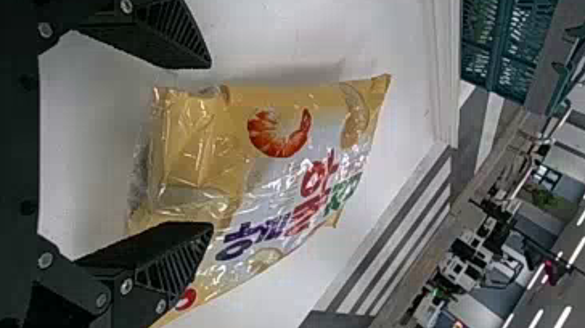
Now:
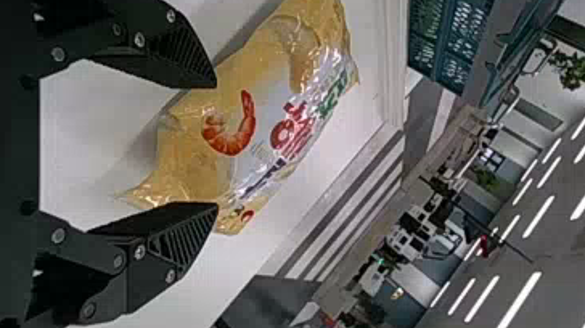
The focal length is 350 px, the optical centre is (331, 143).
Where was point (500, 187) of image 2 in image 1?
[560, 206]
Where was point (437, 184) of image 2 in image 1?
[490, 206]
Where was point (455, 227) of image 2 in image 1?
[514, 253]
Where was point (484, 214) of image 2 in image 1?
[545, 237]
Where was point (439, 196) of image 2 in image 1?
[493, 220]
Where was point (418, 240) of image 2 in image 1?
[474, 268]
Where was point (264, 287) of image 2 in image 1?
[317, 323]
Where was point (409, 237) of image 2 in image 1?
[463, 265]
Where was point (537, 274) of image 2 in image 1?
out of view
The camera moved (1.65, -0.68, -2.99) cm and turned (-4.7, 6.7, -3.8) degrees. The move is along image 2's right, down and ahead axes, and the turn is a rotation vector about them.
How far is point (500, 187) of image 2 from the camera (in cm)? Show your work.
In image 1: (560, 206)
Lens distortion: small
Without the rotation = (560, 206) rotated by (4.7, -6.7, 3.8) degrees = (500, 186)
Parallax in y = 186 − 187 = -1 px, too small to triangulate
Estimated depth ≈ 1327.5 cm
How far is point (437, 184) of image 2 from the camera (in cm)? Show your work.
In image 1: (490, 206)
Lens distortion: small
Without the rotation = (490, 206) rotated by (4.7, -6.7, 3.8) degrees = (438, 183)
Parallax in x = 438 − 437 = 1 px, too small to triangulate
Estimated depth ≈ 741.2 cm
